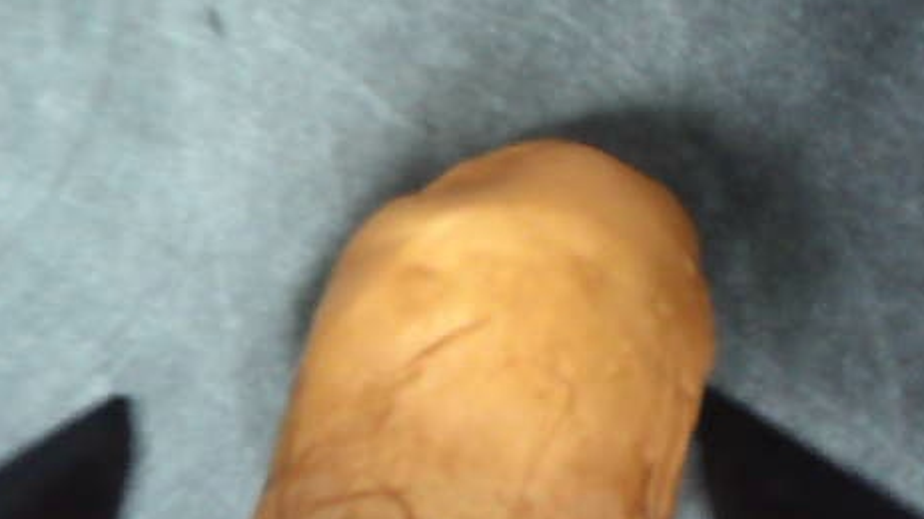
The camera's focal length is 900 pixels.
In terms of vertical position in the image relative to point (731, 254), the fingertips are further down.
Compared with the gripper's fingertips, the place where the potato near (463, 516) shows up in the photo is lower.
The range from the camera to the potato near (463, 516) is 10 centimeters.
